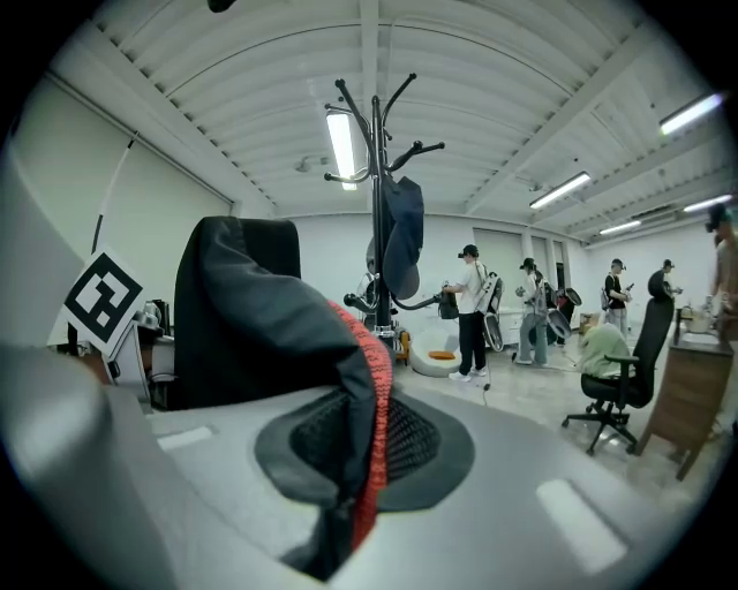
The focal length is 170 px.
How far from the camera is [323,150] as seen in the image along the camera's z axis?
1.791m

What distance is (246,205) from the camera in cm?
223.7

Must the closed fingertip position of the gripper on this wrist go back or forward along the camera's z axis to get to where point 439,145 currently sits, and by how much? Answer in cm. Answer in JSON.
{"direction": "forward", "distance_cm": 29.8}

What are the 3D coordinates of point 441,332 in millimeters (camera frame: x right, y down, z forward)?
(1151, 619, 2682)

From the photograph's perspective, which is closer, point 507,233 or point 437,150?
point 437,150

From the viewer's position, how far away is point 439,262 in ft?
10.185

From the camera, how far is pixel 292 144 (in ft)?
5.318

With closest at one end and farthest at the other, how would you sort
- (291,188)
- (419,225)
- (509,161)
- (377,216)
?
(419,225) → (377,216) → (509,161) → (291,188)

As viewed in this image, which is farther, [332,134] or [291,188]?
[291,188]

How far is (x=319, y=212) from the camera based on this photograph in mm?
3078

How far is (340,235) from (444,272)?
2.076 m

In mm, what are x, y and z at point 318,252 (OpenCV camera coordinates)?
(-975, -789, 3168)

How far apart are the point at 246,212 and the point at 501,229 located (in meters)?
5.004

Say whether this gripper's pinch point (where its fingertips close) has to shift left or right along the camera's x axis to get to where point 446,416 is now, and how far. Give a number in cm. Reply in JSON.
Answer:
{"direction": "right", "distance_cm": 3.7}

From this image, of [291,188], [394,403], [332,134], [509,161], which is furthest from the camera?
[291,188]

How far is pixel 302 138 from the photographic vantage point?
1.560 meters

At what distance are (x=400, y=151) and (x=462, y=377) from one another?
301.7cm

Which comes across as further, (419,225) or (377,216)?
(377,216)

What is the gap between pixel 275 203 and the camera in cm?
287.9

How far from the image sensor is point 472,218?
322.2 centimetres

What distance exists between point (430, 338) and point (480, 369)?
0.856 metres

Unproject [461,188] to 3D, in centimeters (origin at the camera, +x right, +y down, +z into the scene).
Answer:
(158.3, -184.2, 253.5)

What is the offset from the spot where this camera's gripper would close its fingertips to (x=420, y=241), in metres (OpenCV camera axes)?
(0.103, -0.155, 0.212)

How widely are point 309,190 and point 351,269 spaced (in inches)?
61.87

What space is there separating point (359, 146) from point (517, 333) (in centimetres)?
399.3

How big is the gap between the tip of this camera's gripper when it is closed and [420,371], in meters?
2.482

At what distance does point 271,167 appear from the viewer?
1955 millimetres
